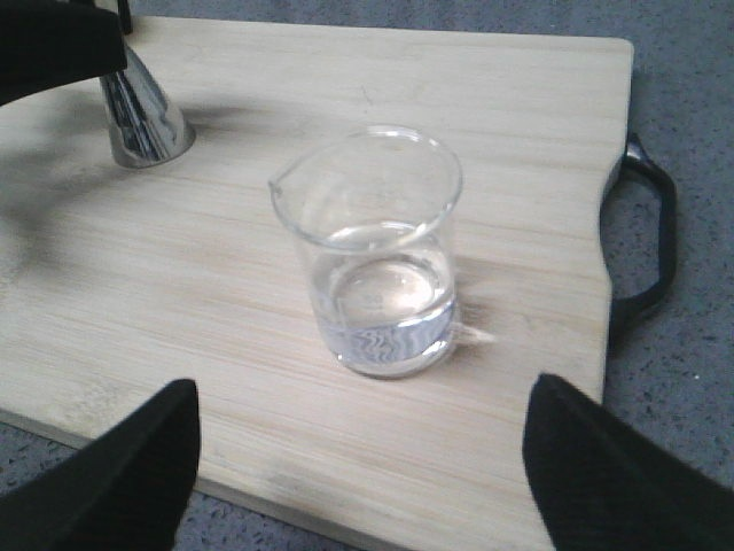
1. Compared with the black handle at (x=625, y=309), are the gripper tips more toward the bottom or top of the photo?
bottom
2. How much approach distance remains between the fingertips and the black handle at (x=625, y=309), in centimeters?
6.9 centimeters
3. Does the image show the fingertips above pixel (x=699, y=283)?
no
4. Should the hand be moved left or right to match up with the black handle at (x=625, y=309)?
right
